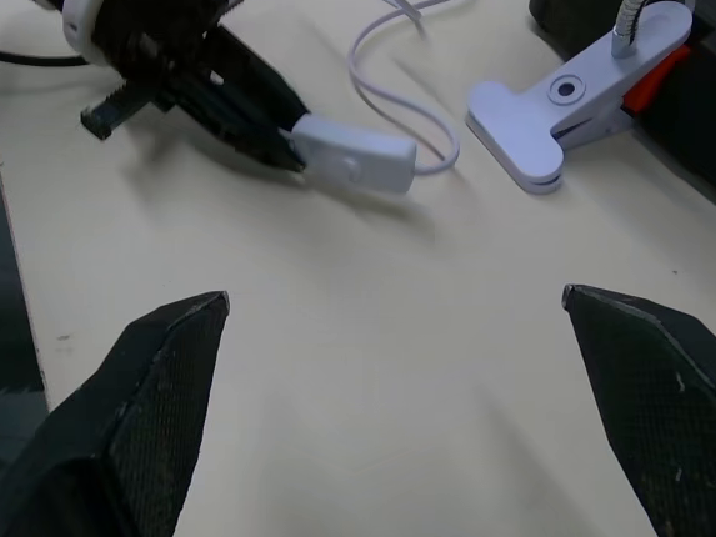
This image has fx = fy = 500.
Q1. need distance the spot at pixel [531, 99] to the spot at pixel [68, 400]
Give it in cm.
A1. 26.3cm.

Q2. I'm trying to tell which is farther from the camera, the spot at pixel [509, 492] or the spot at pixel [531, 99].
A2. The spot at pixel [531, 99].

Q3. What's the camera depth reading for the spot at pixel [655, 372]? Give it in cm.
A3. 7.4cm.

Q4. I'm trying to figure out how much farther back the spot at pixel [462, 60] is than the spot at pixel [184, 275]. Any idea? Give it in cm.
A4. 9.7cm.

Q5. Range to the spot at pixel [68, 400]? Give it in cm.
A5. 6.1cm.

